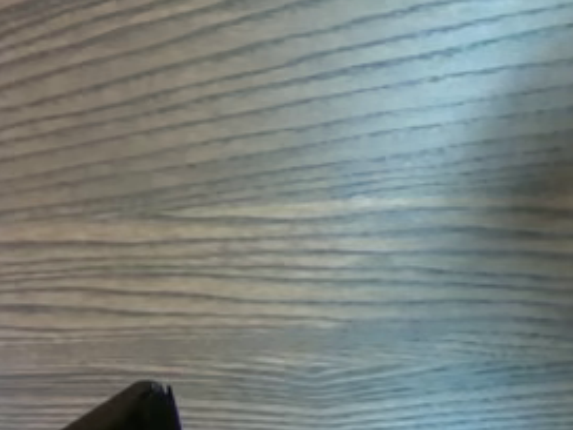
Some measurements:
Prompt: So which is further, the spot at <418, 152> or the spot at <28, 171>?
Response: the spot at <28, 171>

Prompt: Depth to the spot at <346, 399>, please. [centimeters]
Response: about 30 centimetres

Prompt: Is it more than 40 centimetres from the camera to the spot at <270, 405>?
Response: no

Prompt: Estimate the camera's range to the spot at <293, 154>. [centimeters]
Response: about 28 centimetres

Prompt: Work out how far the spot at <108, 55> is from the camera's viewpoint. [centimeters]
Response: about 30 centimetres

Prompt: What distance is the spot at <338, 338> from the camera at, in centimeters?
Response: about 30 centimetres

